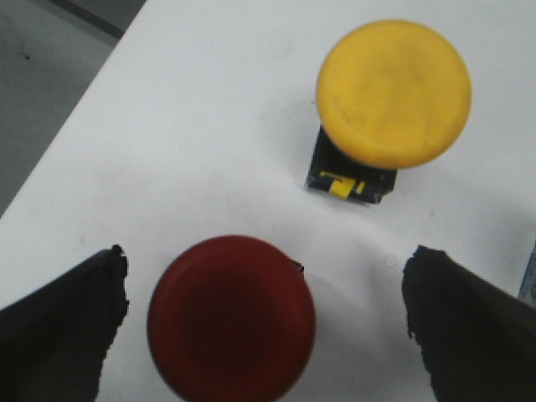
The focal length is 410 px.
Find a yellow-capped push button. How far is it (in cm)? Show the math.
Position in the image: (394, 85)
Edge pixels: (316, 94), (470, 94)
Span in pixels = 470 - 316 = 154 px
True span: about 3.8 cm
Distance from the camera = focal length * true span / span in pixels = 410 * 3.8 / 154 = 10.1 cm
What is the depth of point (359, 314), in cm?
16.4
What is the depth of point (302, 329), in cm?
9.2
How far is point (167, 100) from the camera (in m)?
0.183
